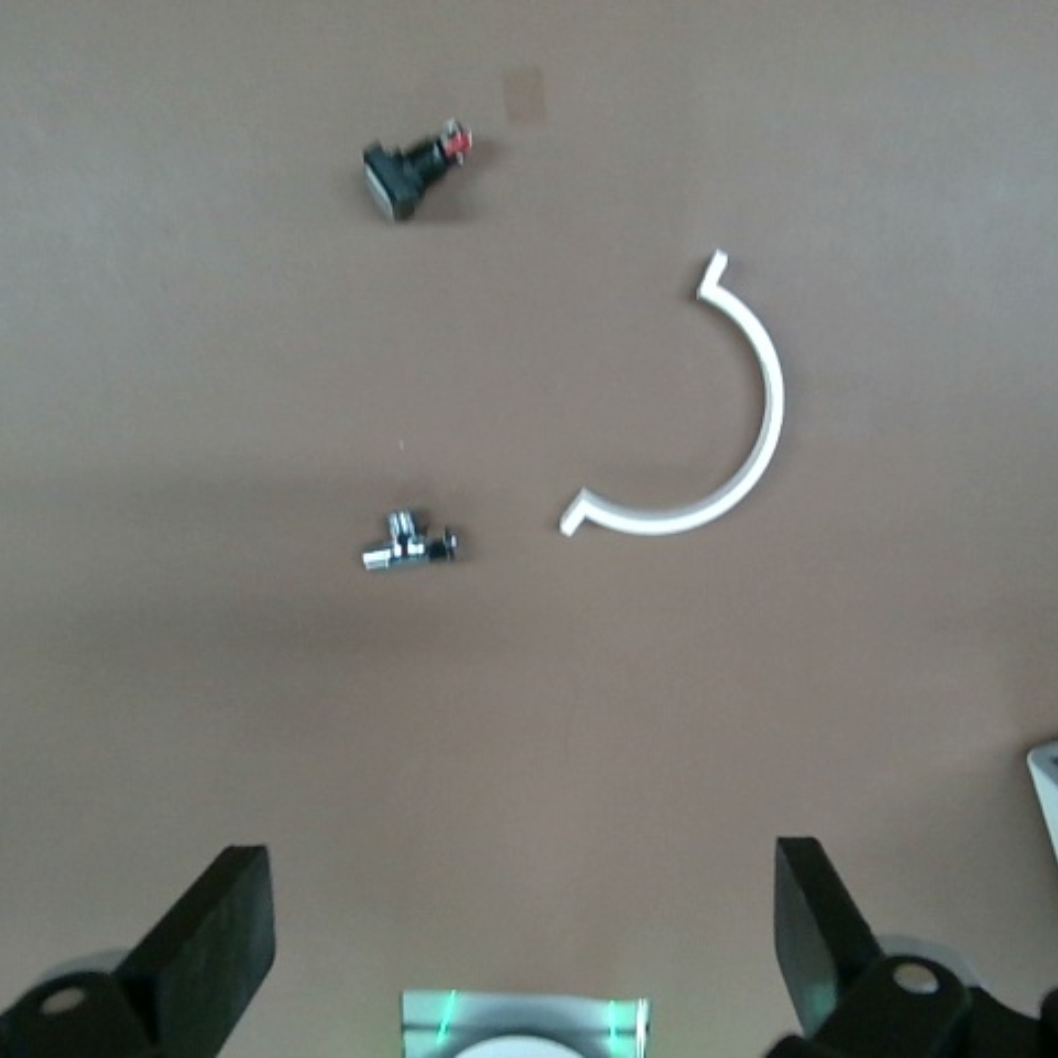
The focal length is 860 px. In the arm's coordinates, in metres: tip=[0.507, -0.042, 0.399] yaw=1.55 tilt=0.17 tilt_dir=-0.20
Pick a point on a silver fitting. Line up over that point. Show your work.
Silver fitting: pixel (411, 545)
Where the gripper would land: (584, 473)
Gap right in the picture ≈ -0.113 m
Gap up in the picture ≈ -0.042 m
Picture right, in the arm's axes = (cos(yaw), sin(yaw)) = (cos(1.55), sin(1.55)) = (0.021, 1.000)
Picture up, in the arm's axes = (-sin(yaw), cos(yaw)) = (-1.000, 0.021)
Move = gap right × picture right + gap up × picture up = -0.113 × (0.021, 1.000) + (-0.042) × (-1.000, 0.021) = (0.040, -0.114) m
Goal = tip + move = (0.507, -0.042) + (0.040, -0.114) = (0.547, -0.156) m
Length of the move = √(0.040² + (-0.114)²) = 0.121 m
Lined up before moving (within 0.02 m)? 0.121 ≥ 0.02, so no
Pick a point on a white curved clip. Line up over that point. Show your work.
White curved clip: pixel (587, 508)
Where the gripper would land: (584, 473)
Gap right in the picture ≈ 0.002 m
Gap up in the picture ≈ -0.020 m
Picture right, in the arm's axes = (cos(yaw), sin(yaw)) = (cos(1.55), sin(1.55)) = (0.021, 1.000)
Picture up, in the arm's axes = (-sin(yaw), cos(yaw)) = (-1.000, 0.021)
Move = gap right × picture right + gap up × picture up = 0.002 × (0.021, 1.000) + (-0.020) × (-1.000, 0.021) = (0.020, 0.002) m
Goal = tip + move = (0.507, -0.042) + (0.020, 0.002) = (0.527, -0.040) m
Length of the move = √(0.020² + 0.002²) = 0.02010 m
Lined up before moving (within 0.02 m)? 0.02010 ≥ 0.02, so no
